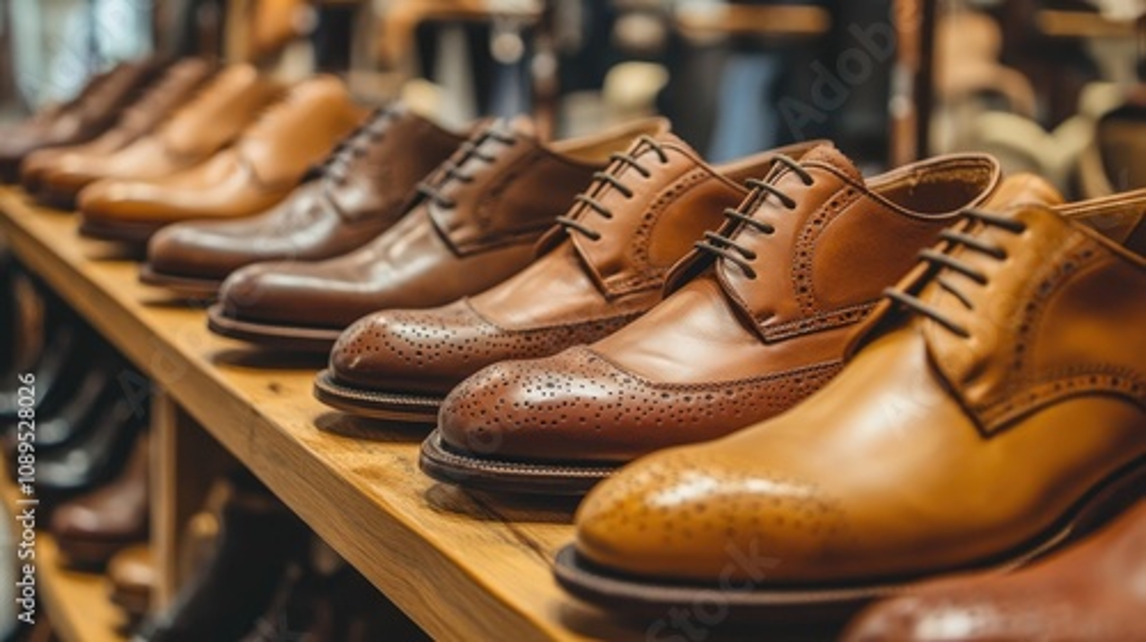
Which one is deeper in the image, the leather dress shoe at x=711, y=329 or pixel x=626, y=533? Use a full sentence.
Of the two, pixel x=626, y=533 and the leather dress shoe at x=711, y=329, the farther is the leather dress shoe at x=711, y=329.
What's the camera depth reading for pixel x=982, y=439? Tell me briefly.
Pixel x=982, y=439 sits 817 mm from the camera.
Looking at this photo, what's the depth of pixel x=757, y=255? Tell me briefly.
Pixel x=757, y=255 sits 932 mm from the camera.
